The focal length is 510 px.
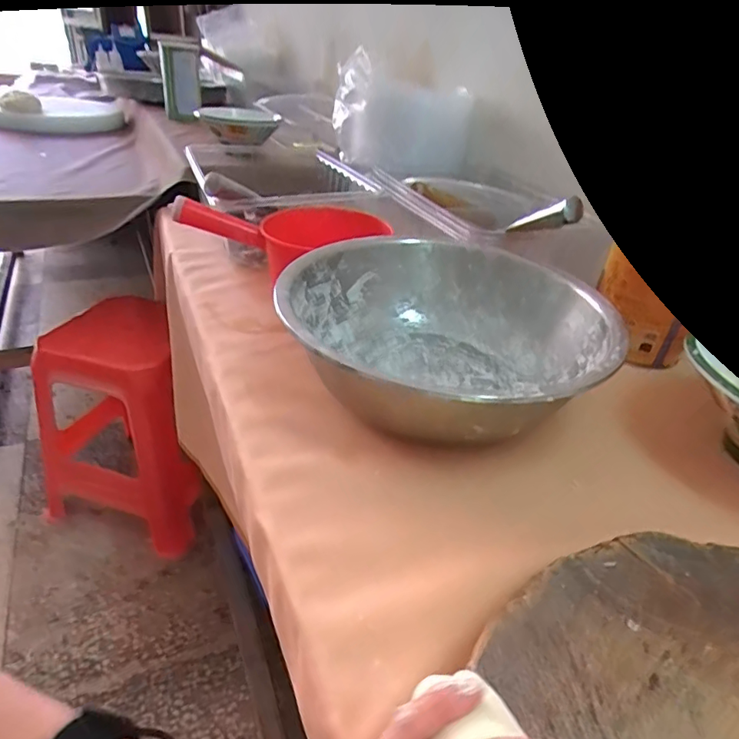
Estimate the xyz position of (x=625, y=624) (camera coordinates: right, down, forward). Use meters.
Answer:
(0.154, 0.153, 0.309)

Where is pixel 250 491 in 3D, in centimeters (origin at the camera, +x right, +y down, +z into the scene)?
(-10.1, 10.3, 43.3)

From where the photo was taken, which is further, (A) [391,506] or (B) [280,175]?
(B) [280,175]

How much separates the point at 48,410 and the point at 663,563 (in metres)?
1.174

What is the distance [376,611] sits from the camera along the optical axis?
13.32 inches

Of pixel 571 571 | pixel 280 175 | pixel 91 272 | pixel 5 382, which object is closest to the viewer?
pixel 571 571

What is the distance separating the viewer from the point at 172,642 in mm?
1022

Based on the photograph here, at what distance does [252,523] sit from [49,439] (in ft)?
3.232

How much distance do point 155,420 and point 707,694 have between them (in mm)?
1034

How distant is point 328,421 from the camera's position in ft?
1.652

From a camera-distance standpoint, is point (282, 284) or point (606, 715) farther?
point (282, 284)

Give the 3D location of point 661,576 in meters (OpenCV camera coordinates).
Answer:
(0.193, 0.137, 0.340)

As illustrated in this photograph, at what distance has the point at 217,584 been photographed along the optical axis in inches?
46.01

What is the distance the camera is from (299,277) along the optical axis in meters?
0.556

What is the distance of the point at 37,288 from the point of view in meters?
2.135

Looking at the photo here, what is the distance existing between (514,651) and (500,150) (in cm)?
99.1

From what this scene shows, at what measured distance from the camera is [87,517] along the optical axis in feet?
4.122

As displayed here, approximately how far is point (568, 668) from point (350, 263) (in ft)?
1.568

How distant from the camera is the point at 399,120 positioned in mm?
1022

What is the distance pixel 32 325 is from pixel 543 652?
2285 mm

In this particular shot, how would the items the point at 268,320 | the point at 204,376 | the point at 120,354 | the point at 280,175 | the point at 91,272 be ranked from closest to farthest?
1. the point at 204,376
2. the point at 268,320
3. the point at 120,354
4. the point at 280,175
5. the point at 91,272

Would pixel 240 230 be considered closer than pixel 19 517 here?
Yes

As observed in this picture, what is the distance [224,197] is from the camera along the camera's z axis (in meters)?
0.702
